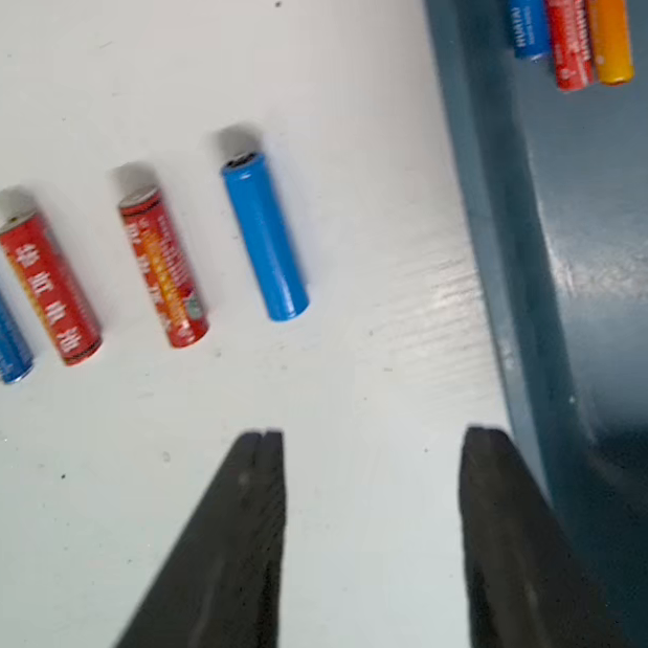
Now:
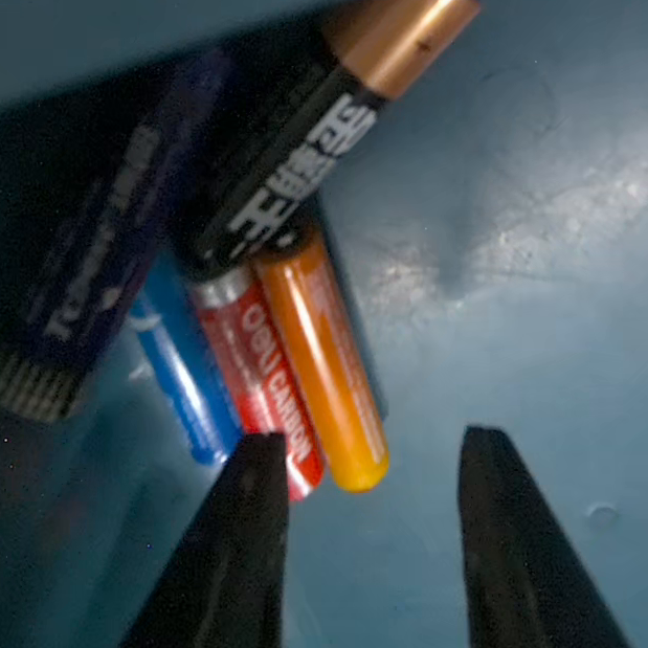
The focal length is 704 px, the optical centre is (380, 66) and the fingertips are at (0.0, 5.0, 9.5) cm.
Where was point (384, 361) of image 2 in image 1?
[636, 1]
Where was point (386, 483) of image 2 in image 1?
[631, 81]
